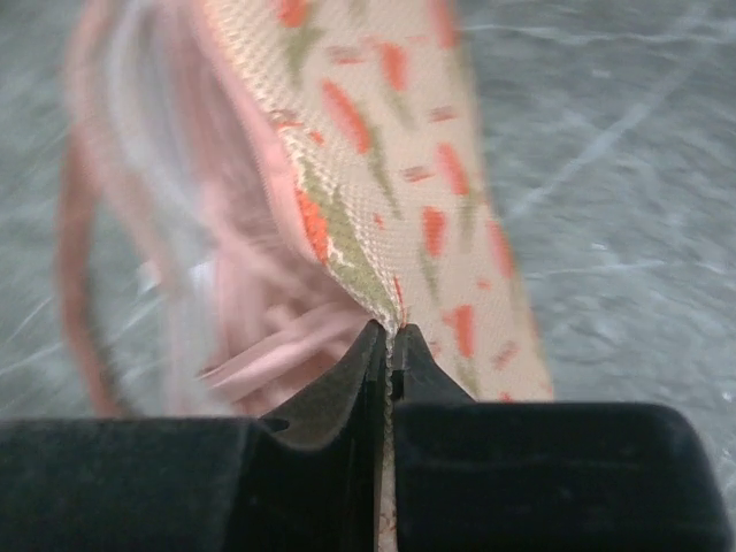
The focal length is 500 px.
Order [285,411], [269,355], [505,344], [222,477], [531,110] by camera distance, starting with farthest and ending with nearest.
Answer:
[531,110]
[505,344]
[269,355]
[285,411]
[222,477]

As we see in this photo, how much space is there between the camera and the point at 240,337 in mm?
256

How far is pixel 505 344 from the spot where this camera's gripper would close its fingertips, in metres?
0.136

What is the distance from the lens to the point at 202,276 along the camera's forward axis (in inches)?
10.34

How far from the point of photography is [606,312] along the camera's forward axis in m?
0.294

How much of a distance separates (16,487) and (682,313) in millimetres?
348

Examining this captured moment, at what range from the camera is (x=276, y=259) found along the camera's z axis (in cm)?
24.9

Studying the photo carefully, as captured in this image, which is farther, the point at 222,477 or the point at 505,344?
the point at 505,344

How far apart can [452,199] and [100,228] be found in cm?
18.0

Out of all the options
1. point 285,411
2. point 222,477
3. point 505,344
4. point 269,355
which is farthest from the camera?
point 505,344

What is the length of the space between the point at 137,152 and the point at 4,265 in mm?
84

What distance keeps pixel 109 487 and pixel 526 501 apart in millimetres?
26

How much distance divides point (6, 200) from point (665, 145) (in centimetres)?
37.3

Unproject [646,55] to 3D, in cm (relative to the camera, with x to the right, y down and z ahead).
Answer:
(17.9, -14.2, 30.3)

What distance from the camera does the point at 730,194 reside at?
30.7 centimetres

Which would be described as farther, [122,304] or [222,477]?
[122,304]

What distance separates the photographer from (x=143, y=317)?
265 mm

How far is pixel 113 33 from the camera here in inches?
10.32

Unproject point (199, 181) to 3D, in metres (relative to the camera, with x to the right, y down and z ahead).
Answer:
(-0.084, -0.048, 0.260)

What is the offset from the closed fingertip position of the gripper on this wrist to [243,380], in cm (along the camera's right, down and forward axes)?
(-6.8, 3.3, 10.1)

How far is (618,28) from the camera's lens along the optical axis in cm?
30.1

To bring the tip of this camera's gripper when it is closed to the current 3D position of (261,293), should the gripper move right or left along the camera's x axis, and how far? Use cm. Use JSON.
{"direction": "left", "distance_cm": 6.0}

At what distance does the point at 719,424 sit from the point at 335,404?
1.069 ft

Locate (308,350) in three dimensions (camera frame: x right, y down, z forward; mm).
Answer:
(-27, 35, 236)

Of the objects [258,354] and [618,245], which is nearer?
[258,354]

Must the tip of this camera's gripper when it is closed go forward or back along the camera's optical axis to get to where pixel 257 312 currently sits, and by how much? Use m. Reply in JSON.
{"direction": "forward", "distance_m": 0.104}

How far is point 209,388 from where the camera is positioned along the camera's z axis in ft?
0.853
